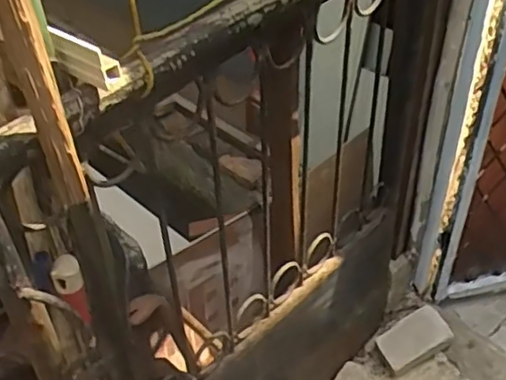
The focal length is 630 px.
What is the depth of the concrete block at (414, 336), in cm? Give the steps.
Opposite edges: (382, 359), (444, 320)
Real size ≈ 20.7 cm
Apparent size = sqrt((444 - 382)^2 + (359 - 320)^2) = 73 px
Depth = focal length * real size / apparent size = 630 * 20.7 / 73 = 178.6 cm
